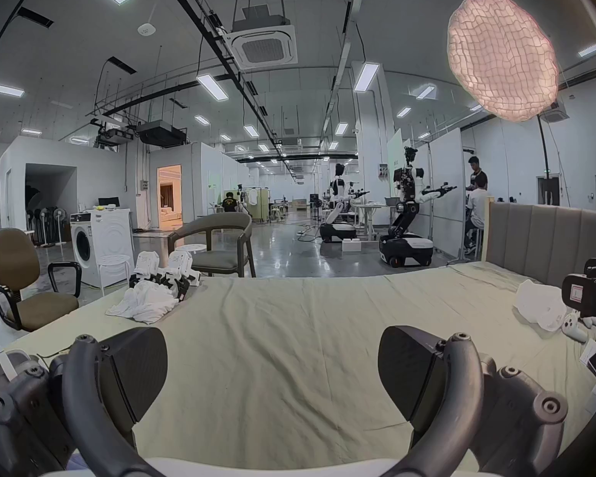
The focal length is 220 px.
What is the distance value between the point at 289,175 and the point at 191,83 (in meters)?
4.73

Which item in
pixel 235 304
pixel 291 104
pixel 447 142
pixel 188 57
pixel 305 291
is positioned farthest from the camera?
pixel 291 104

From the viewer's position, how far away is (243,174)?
7.70 m

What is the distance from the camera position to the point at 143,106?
5169 mm

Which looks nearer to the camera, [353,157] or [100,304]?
[100,304]

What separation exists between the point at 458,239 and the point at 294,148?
22.361ft

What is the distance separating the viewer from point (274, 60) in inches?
110.12

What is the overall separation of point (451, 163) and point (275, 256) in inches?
120.40

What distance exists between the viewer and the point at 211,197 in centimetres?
696.8

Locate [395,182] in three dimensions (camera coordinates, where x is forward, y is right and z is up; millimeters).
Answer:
(2834, 1402, 767)

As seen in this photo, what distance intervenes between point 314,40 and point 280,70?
5.706 ft

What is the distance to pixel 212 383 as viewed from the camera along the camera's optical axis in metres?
0.37

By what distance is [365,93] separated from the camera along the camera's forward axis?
17.803 feet

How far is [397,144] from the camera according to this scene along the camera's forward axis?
11.933ft

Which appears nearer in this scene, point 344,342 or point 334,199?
point 344,342

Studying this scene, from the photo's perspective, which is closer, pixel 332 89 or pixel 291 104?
pixel 332 89

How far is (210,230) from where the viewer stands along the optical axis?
1.76 meters

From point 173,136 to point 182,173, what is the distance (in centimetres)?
134.4

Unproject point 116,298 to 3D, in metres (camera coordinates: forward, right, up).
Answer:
(0.682, -0.755, -0.272)

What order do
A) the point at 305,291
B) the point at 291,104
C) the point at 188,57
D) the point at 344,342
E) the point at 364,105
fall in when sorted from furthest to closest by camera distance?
the point at 291,104 > the point at 364,105 > the point at 188,57 > the point at 305,291 > the point at 344,342

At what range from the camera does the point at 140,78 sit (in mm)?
3992

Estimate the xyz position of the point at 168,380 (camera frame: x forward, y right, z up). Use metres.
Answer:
(0.349, -0.268, -0.316)

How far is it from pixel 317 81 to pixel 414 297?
720.7 centimetres
